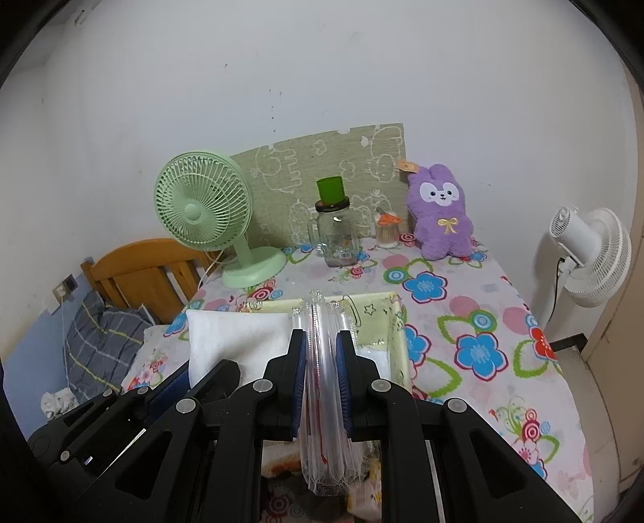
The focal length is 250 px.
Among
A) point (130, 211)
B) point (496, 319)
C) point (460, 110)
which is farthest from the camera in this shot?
point (130, 211)

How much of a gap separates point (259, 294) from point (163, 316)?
0.704 m

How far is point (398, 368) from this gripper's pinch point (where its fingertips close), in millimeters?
110

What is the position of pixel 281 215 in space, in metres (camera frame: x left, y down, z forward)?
(0.104, -0.162, 0.651)

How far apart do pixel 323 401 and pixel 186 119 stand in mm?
740

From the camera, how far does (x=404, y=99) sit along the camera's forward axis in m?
0.440

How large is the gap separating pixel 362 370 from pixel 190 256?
774 millimetres

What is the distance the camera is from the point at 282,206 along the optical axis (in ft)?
2.090

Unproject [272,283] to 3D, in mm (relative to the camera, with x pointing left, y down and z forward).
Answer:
(106, 18, 545)

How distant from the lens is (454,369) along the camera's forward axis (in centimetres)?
27.1

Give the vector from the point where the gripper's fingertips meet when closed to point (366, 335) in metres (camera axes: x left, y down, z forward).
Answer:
(-0.059, 0.040, 0.178)

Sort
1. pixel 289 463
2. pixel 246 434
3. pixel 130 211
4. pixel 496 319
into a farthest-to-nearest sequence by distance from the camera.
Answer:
pixel 130 211
pixel 496 319
pixel 289 463
pixel 246 434

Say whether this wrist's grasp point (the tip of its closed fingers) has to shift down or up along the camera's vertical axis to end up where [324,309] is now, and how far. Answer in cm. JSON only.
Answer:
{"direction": "up", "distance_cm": 1.8}

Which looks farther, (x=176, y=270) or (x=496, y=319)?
(x=176, y=270)

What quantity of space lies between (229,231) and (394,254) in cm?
35.7

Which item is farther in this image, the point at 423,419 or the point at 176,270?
the point at 176,270

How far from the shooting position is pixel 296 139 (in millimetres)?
534

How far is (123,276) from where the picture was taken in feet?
2.785

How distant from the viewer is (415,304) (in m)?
0.391

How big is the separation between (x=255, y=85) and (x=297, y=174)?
0.265m

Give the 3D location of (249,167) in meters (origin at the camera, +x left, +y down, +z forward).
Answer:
(0.184, -0.284, 0.586)

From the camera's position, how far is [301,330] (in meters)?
0.118

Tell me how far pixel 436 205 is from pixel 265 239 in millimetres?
463

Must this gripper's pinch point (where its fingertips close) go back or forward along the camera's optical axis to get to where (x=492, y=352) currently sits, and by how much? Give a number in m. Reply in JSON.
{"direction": "forward", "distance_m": 0.141}

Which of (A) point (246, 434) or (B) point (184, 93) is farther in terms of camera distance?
(B) point (184, 93)

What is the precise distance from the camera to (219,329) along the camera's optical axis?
137 mm

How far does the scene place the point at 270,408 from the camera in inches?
2.83
